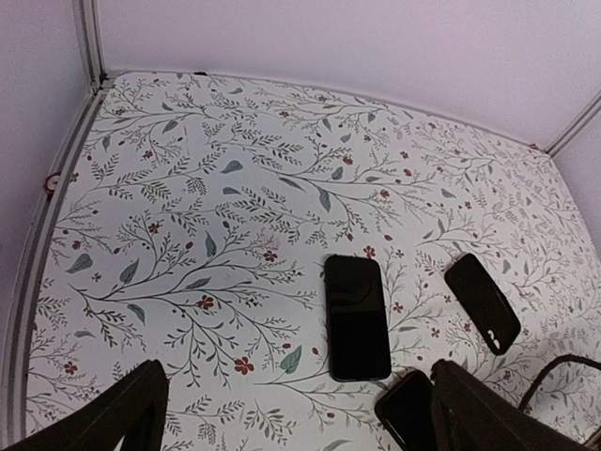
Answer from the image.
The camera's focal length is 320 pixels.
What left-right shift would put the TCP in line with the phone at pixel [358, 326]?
Estimate: 65 millimetres right.

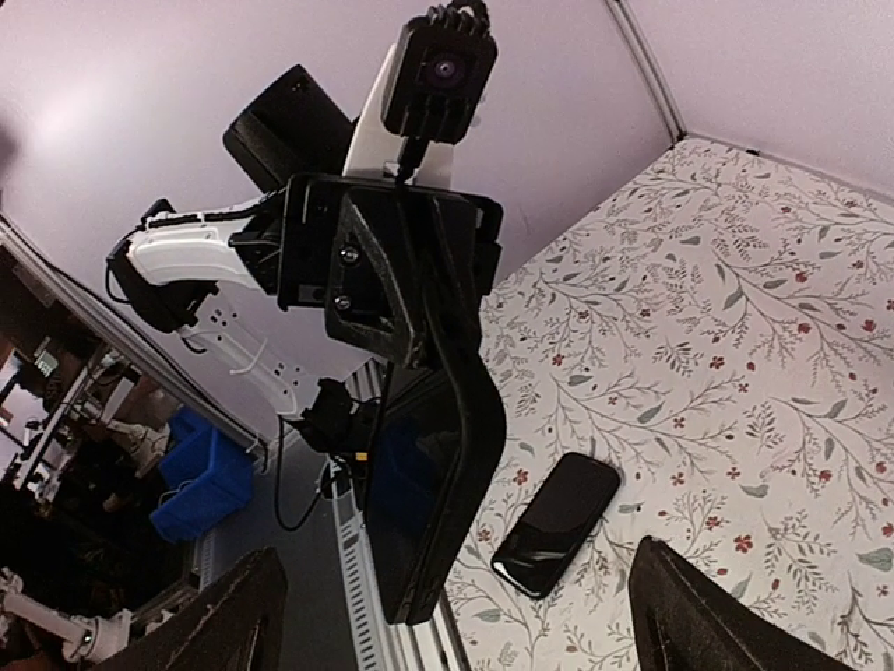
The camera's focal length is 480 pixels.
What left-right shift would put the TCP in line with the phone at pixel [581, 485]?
Estimate: 133 millimetres right.

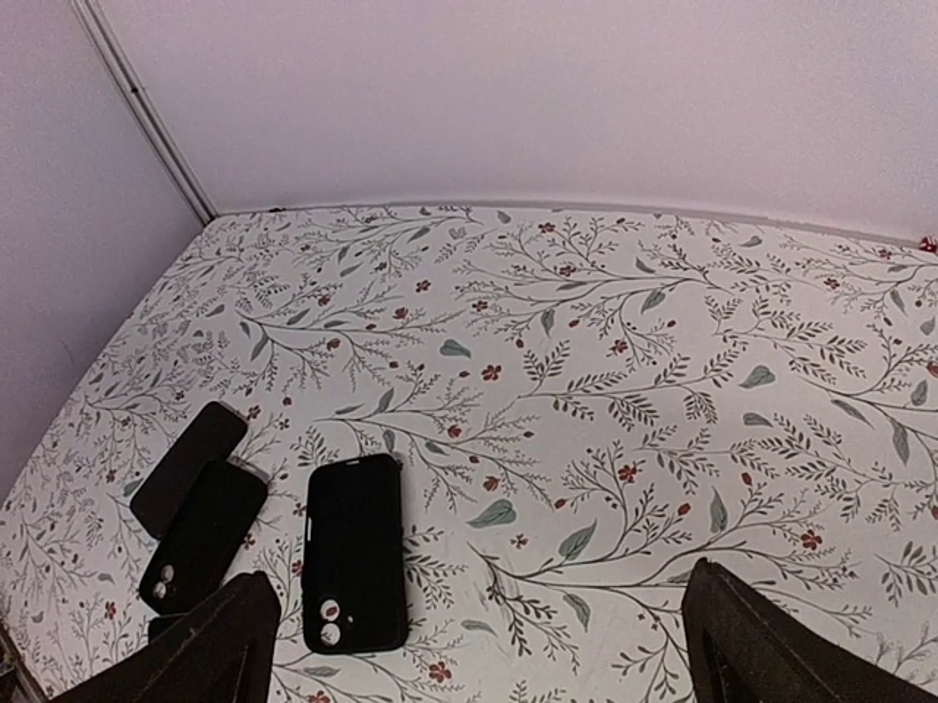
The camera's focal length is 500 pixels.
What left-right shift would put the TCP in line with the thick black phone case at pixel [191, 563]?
Estimate: 238 millimetres left.

